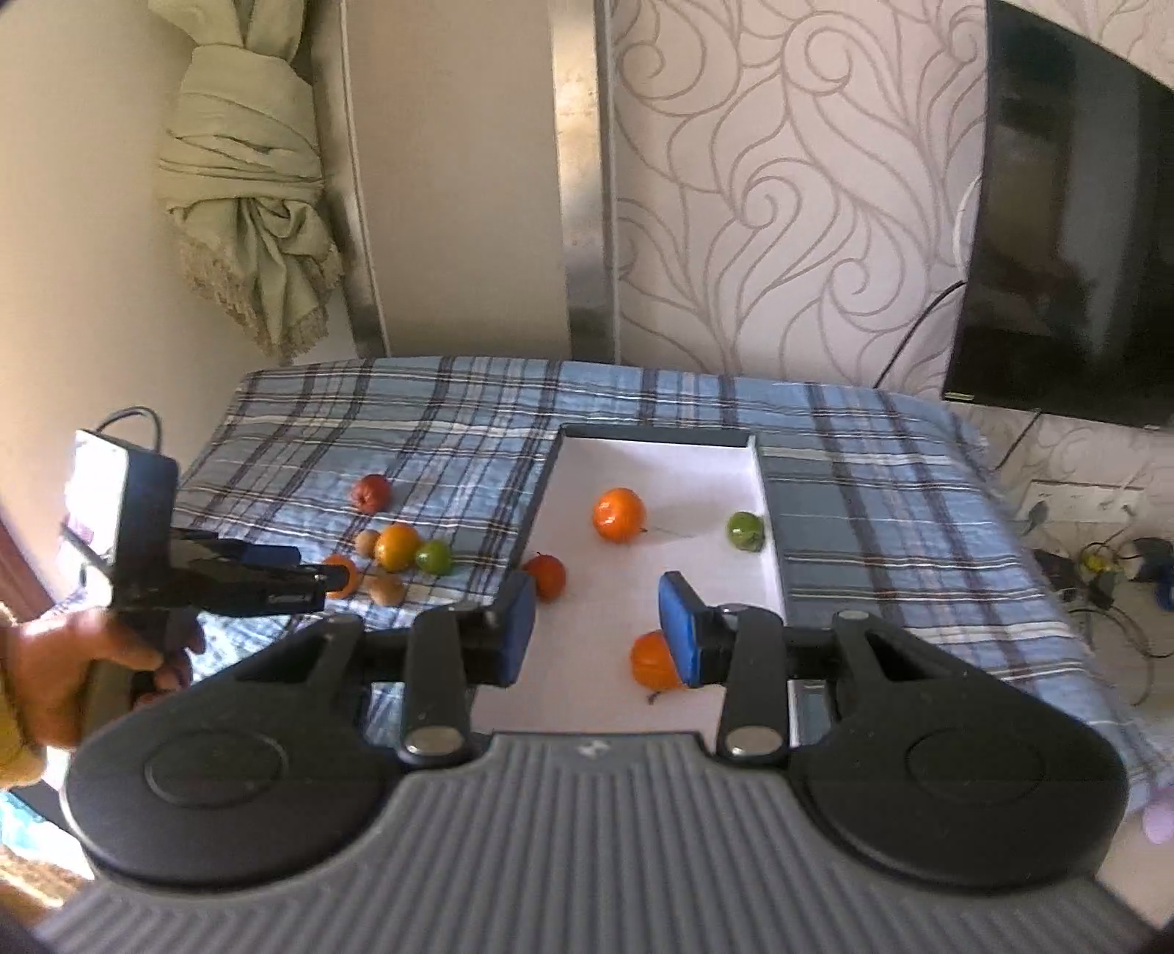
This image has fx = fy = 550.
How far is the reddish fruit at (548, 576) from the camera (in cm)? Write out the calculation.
True size ~ 3.0 cm
Edges: (536, 555), (558, 595)
Size in the image = sqrt((558 - 536)**2 + (595 - 555)**2) = 46 px
Distance from the camera = focal length * true size / size in the image = 550 * 3.0 / 46 = 35.9 cm
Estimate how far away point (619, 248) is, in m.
0.68
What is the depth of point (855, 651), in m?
0.07
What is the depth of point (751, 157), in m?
0.58
